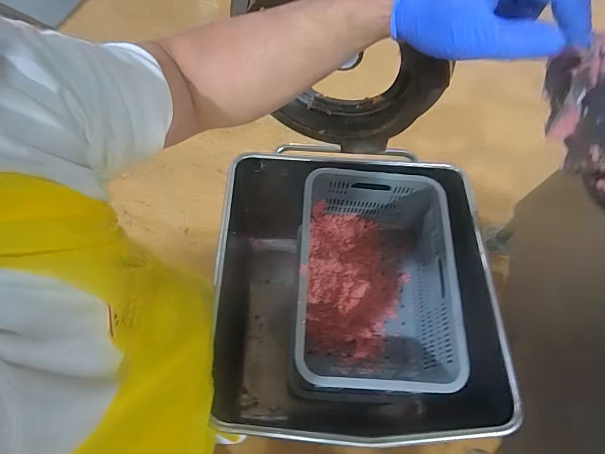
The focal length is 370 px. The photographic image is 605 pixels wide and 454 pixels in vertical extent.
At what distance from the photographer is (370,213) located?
110.9cm

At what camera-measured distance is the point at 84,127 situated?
24.4 cm

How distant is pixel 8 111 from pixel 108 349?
0.15m

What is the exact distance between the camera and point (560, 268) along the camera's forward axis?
114.1cm

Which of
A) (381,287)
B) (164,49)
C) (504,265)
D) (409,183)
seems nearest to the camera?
(164,49)

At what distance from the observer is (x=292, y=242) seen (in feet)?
4.55

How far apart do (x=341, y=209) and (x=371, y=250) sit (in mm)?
152

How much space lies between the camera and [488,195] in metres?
1.68

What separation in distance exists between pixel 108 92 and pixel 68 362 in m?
0.18

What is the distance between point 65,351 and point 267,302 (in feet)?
3.69

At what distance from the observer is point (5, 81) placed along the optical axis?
195 mm

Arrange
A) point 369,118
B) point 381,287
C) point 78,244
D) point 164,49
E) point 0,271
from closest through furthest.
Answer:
point 0,271 → point 78,244 → point 164,49 → point 369,118 → point 381,287

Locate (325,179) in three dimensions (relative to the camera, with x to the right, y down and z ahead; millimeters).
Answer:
(63, -125, 975)

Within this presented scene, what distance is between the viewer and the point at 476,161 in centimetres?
178.9

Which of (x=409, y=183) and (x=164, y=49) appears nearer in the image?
(x=164, y=49)

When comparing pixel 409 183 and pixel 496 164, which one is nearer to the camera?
pixel 409 183

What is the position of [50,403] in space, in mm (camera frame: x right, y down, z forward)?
(-134, 94, 199)

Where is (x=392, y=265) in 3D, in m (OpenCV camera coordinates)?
(0.274, 0.116, 1.105)

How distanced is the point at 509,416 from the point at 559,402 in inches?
12.89

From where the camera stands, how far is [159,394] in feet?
1.13

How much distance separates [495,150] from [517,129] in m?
0.15

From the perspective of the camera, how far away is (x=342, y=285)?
3.332ft

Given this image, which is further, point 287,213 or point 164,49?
point 287,213
